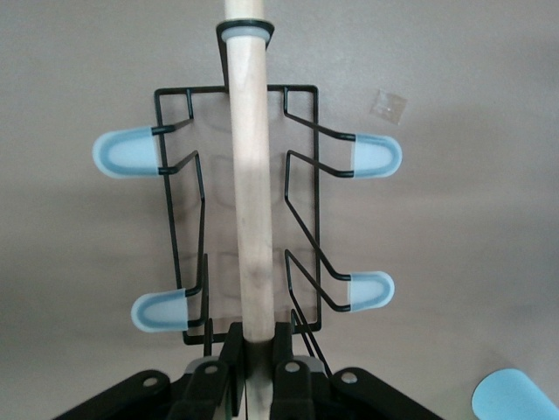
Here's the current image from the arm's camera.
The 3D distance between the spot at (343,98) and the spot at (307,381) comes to 24.8 centimeters.
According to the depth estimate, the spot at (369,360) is 36.7 centimeters from the camera.
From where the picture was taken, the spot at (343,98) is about 29.7 centimeters away.
